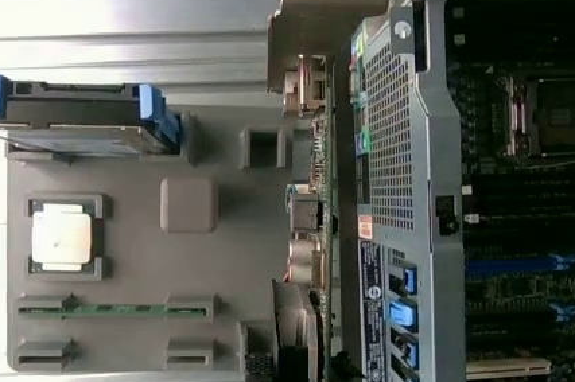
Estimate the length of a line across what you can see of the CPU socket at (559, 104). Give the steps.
Real size ≈ 6.6 cm
Edges: (558, 72), (563, 156)
Size in pixels = √((563 - 558)² + (156 - 72)²) = 84 px
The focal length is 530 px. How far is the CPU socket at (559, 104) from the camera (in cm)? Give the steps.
Distance = focal length · real size / size in pixels = 530 · 6.6 / 84 = 41.6 cm
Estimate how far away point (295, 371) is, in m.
0.132
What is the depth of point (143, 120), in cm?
26.3
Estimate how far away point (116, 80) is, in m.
0.415
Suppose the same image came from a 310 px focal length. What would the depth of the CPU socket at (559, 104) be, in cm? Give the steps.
Distance = focal length · real size / size in pixels = 310 · 6.6 / 84 = 24.4 cm
